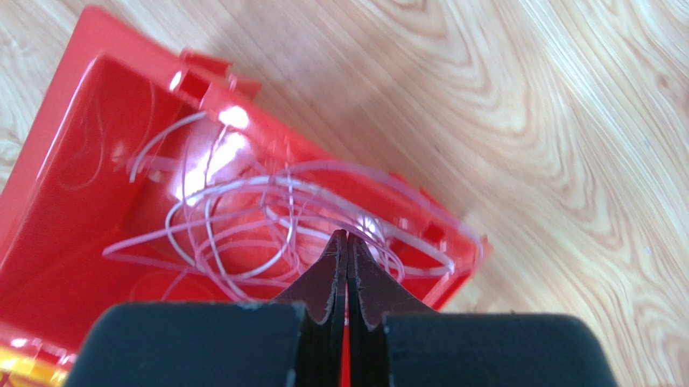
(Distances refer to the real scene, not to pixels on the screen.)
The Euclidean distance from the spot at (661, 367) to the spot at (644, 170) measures 15 cm.
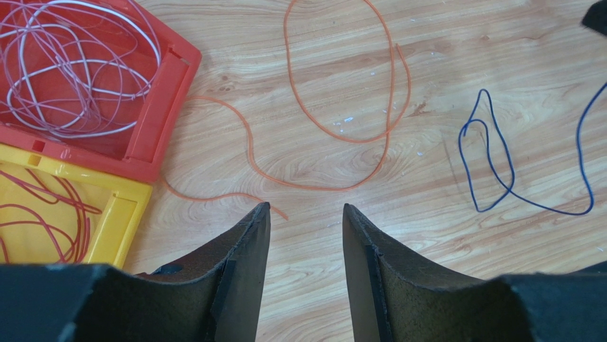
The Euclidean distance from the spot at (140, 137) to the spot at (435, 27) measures 31 cm.
